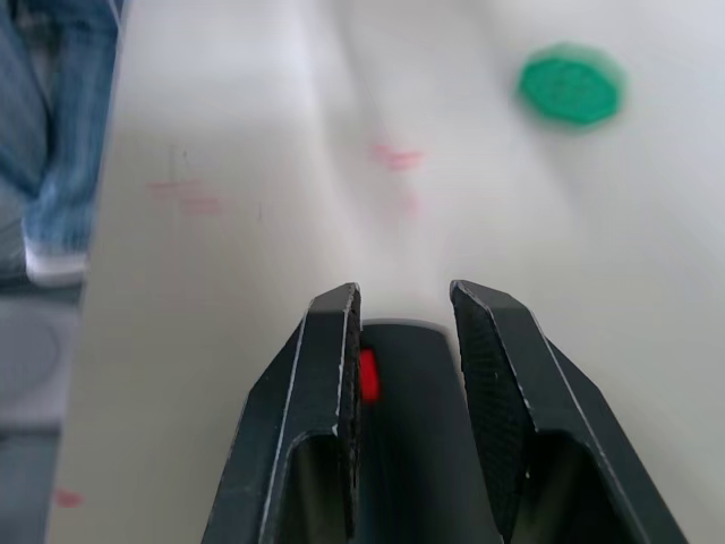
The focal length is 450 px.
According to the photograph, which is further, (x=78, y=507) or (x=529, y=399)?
(x=78, y=507)

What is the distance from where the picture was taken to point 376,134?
0.205 m

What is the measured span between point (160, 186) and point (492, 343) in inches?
6.85

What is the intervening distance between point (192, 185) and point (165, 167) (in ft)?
0.059

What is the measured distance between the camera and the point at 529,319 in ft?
0.240

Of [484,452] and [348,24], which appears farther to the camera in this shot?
[348,24]

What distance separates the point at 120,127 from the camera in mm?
217

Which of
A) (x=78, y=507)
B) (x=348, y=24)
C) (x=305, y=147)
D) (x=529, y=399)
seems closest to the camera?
(x=529, y=399)

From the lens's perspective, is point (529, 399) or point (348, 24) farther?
point (348, 24)

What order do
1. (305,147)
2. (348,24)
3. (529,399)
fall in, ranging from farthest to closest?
(348,24) > (305,147) > (529,399)

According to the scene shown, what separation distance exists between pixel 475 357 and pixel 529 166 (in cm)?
13.6

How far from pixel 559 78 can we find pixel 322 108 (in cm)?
11.3

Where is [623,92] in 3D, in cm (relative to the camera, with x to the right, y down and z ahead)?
(12.1, -7.9, 20.8)

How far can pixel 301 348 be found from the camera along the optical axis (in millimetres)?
69

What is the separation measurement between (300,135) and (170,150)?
6.1 centimetres

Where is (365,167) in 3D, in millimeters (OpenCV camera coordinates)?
(0, -42, 197)

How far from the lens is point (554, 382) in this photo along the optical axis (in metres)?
0.063

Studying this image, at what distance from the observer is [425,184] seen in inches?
7.51

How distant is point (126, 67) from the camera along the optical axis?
0.782ft

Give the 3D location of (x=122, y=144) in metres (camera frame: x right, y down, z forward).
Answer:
(-0.115, -0.056, 0.211)

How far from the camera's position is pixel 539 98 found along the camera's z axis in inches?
8.21

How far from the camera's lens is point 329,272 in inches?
6.76

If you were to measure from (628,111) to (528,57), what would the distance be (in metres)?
0.054
